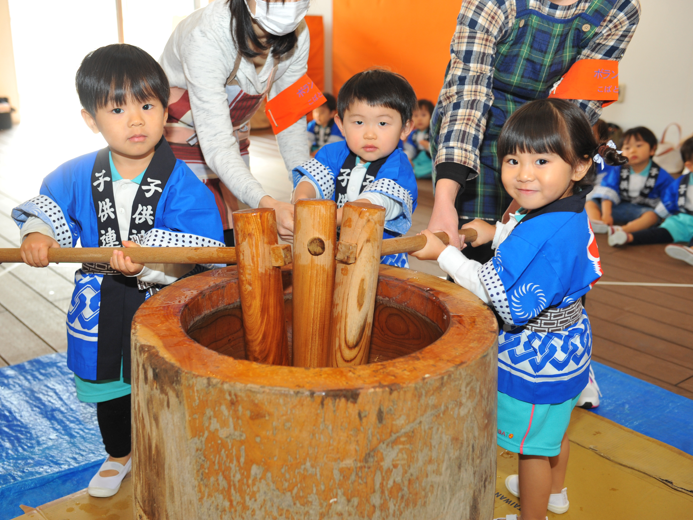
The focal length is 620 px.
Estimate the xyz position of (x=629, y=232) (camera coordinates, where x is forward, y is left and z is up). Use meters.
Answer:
(4.13, -1.88, 0.18)

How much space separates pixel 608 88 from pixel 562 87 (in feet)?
0.35

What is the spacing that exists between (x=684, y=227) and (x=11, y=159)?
6.21m

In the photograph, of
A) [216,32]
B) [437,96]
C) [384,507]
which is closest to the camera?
[384,507]

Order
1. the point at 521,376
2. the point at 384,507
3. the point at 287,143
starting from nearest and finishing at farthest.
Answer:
the point at 384,507
the point at 521,376
the point at 287,143

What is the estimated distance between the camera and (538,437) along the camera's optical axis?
4.21ft

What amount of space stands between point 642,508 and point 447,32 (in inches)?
216

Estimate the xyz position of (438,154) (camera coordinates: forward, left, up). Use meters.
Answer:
(1.53, -0.23, 0.26)

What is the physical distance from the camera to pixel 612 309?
9.51 feet

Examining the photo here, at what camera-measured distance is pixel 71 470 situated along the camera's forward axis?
1.63 metres

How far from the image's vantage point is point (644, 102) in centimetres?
535

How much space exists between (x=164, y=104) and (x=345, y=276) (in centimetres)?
67

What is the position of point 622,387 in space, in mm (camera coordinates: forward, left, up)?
(2120, -942, -434)

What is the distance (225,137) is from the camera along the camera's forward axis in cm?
153

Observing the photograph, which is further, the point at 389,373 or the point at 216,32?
the point at 216,32

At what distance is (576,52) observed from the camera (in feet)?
5.26

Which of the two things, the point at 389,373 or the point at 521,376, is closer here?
the point at 389,373

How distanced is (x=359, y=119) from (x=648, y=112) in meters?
4.68

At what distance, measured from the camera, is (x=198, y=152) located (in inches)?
67.2

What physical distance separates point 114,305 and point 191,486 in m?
0.69

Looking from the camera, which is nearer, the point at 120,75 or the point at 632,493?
the point at 120,75

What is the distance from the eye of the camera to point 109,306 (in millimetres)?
1363

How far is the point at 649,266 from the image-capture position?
143 inches
